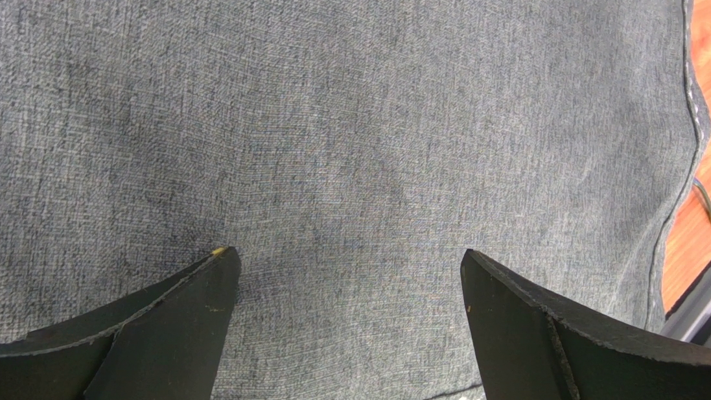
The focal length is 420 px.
Measured from the camera, the napkin at (338, 117) is 175 mm away.
Point (89, 58) is at a depth of 127 mm.
Depth-wise, of point (227, 247) and point (595, 374), the nearer is point (595, 374).
Point (546, 28) appears at a camera distance of 248 mm.
Point (56, 30) lies at roughly 122 mm from the camera.
The camera's distance to point (519, 308) comes out to 98 mm.
The camera sees point (535, 345) at a depth of 91 mm.
The distance from the napkin at (338, 117) to point (227, 247) is 69 mm.
